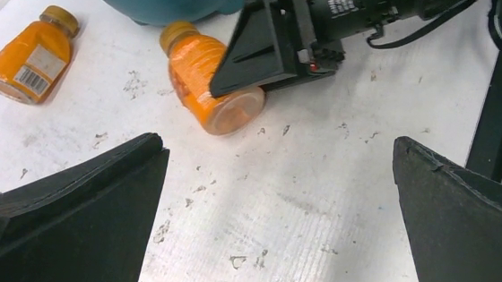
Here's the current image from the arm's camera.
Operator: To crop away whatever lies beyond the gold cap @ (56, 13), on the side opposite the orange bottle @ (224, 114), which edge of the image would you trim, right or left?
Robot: left
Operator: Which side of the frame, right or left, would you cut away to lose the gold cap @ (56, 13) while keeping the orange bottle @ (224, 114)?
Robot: left
